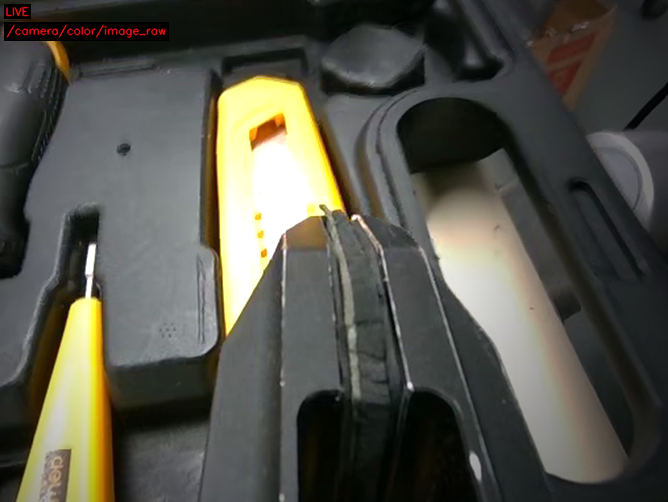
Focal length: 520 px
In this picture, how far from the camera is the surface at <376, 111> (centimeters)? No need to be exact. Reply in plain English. I'd say 12 centimetres.
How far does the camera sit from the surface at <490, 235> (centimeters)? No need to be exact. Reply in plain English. Maybe 13 centimetres.
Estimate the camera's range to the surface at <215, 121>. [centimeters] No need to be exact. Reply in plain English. Approximately 14 centimetres.
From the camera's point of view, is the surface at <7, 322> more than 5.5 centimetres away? yes
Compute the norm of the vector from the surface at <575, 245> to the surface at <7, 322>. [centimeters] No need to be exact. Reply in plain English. That's roughly 11 centimetres.
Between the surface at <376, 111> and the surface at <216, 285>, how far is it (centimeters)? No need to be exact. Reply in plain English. That's roughly 6 centimetres.
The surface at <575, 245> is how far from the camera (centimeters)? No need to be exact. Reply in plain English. Maybe 10 centimetres.
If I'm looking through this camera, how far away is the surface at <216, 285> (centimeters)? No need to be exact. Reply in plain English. That's 10 centimetres.
